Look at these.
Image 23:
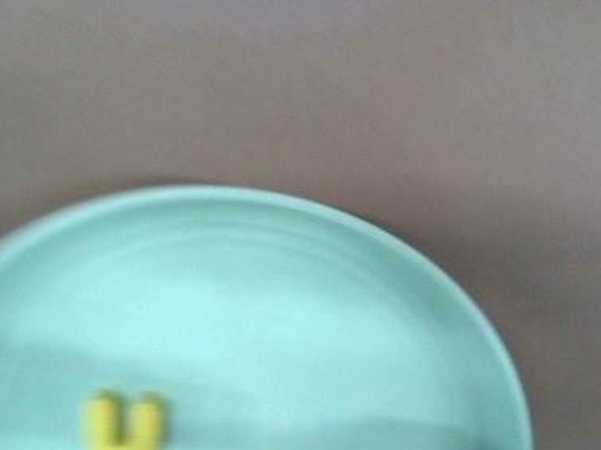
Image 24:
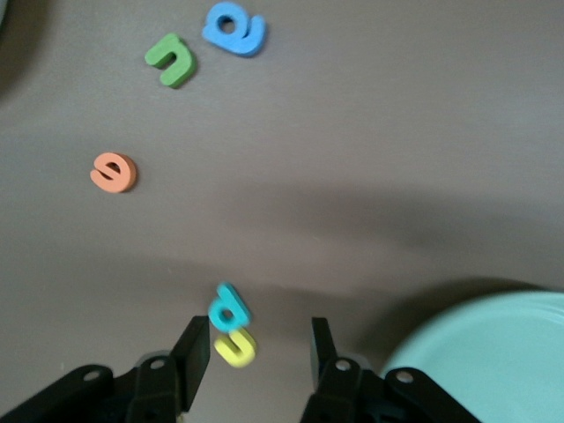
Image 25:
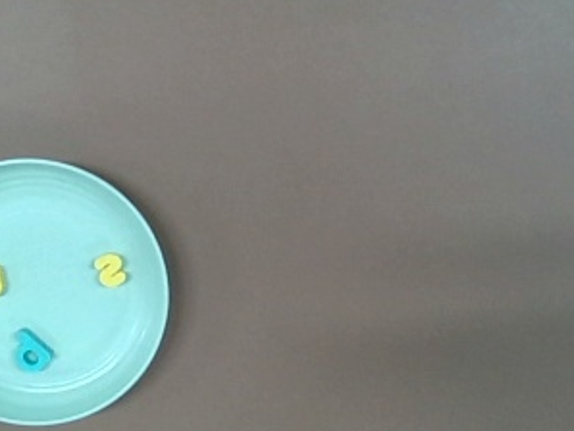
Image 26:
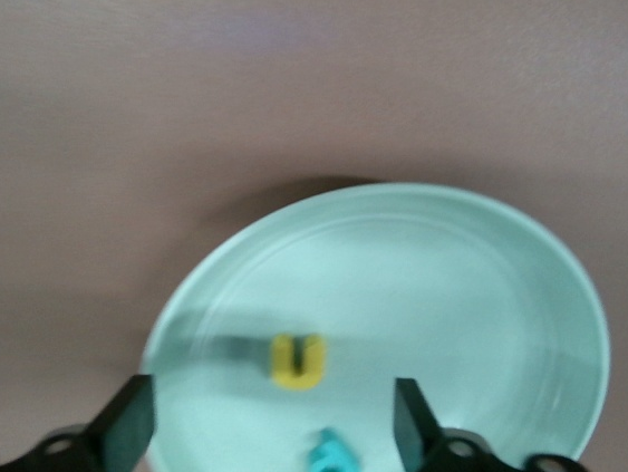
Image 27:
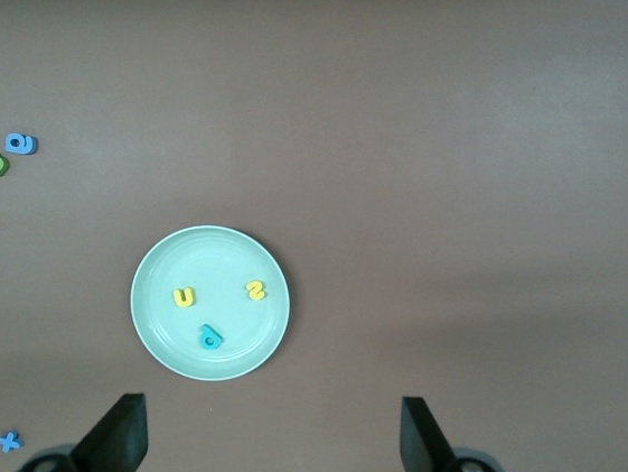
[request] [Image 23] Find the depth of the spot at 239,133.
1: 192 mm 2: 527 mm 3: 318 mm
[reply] 1: 192 mm
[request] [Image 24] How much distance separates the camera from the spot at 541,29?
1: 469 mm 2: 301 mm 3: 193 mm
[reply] 3: 193 mm
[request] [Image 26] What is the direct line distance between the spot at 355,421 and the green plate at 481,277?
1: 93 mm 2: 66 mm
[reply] 1: 93 mm
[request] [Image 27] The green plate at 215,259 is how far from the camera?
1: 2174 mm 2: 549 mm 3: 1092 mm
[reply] 2: 549 mm
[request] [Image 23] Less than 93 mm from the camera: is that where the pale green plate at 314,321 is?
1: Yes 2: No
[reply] 2: No
